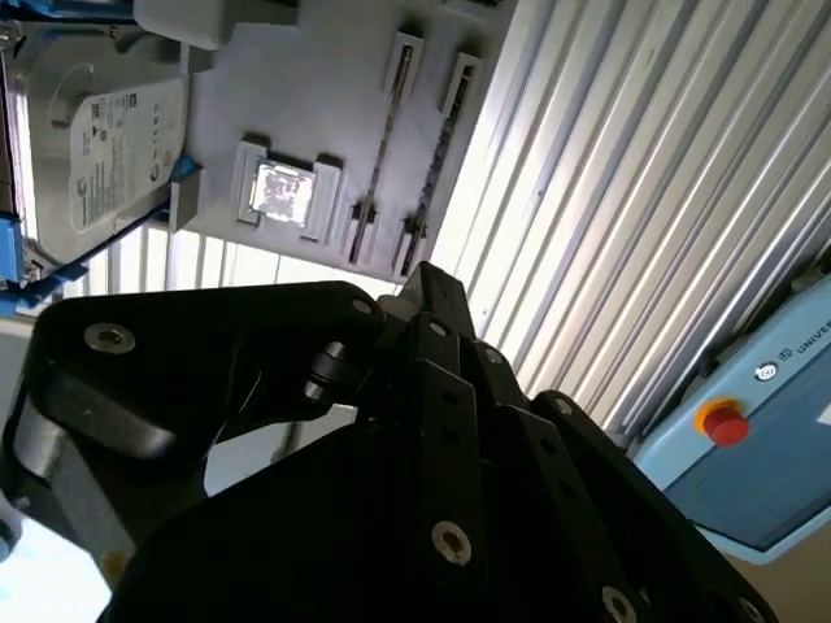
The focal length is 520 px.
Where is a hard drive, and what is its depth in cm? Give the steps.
Position in the image: (96, 94)
Opposite edges: (91, 27), (106, 239)
Size in the image = √((106 - 91)² + (239 - 27)²) = 213 px
Physical size ≈ 9.6 cm
Depth = focal length × physical size / size in the image = 520 × 9.6 / 213 = 23.4 cm
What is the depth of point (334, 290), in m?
0.109
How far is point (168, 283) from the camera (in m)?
0.368
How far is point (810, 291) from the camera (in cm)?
35.5
